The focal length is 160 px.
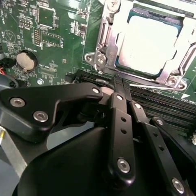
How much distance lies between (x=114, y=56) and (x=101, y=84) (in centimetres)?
3.4

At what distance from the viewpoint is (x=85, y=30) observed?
145mm

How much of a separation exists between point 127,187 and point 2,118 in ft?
0.192

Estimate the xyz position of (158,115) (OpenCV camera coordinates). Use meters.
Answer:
(0.068, 0.019, 0.177)

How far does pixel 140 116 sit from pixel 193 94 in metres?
0.080

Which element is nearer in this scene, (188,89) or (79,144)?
(79,144)

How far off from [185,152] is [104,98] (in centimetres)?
6.0

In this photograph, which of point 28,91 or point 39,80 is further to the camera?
point 39,80

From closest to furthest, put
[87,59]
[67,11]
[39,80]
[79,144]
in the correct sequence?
[79,144] → [67,11] → [87,59] → [39,80]

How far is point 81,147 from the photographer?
73 mm

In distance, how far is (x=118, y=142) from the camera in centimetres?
7.3

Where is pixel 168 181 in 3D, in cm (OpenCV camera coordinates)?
(2.8, 3.3, 6.3)

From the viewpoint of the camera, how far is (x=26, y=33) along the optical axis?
161 millimetres

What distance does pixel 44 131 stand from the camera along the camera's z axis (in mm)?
69

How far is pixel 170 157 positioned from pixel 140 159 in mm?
15

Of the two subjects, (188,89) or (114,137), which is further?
(188,89)

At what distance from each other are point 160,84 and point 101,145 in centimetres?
10.3

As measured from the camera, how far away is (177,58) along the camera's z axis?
0.132 metres

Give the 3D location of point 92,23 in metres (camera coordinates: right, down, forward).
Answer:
(-0.004, -0.064, 0.139)

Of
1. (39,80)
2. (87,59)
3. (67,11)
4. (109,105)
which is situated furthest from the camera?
(39,80)

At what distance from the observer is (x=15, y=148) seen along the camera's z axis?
0.222ft

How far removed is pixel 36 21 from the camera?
0.496 ft

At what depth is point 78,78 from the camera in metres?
0.159
